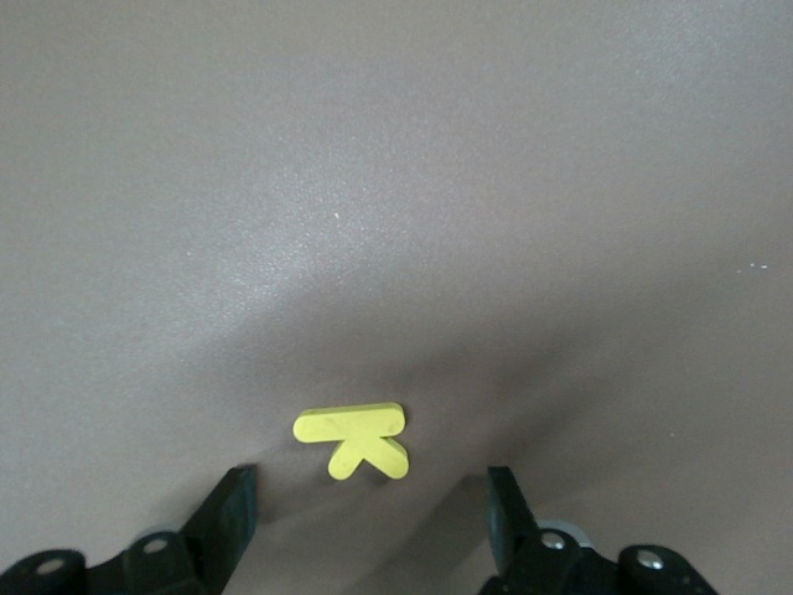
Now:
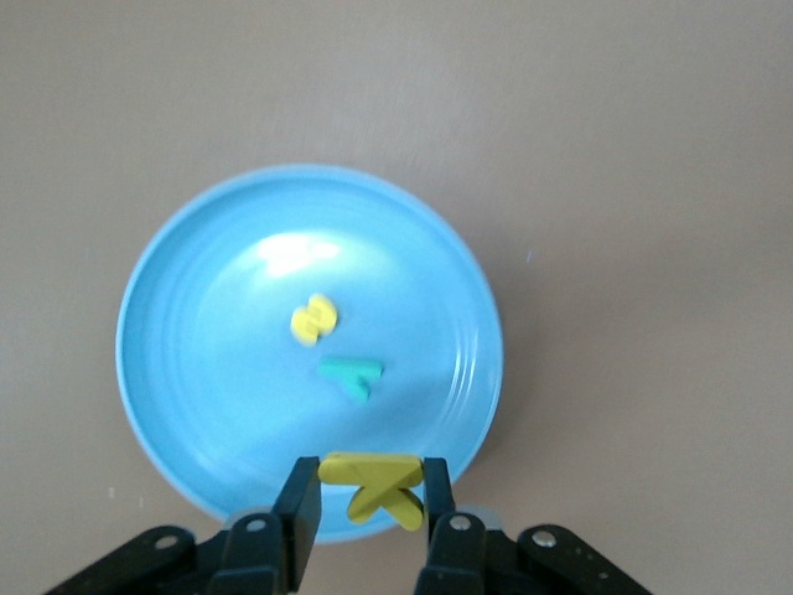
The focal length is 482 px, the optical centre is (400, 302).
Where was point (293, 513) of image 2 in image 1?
on the gripper
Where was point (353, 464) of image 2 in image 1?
moved
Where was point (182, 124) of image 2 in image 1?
out of view
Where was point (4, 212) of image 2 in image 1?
out of view
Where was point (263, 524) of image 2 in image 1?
on the gripper
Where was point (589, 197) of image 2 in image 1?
out of view
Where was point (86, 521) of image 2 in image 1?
out of view
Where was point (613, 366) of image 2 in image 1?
out of view
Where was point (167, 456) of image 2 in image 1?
out of view
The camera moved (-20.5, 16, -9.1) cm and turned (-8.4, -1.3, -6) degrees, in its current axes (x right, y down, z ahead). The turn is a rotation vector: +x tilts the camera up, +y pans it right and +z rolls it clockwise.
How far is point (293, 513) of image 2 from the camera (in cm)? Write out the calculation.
In image 1: it moves with the camera, so can't triangulate
Depth: about 12.5 cm
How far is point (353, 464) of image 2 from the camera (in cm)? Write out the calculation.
In image 1: it moved, so can't triangulate
Depth: about 15.1 cm
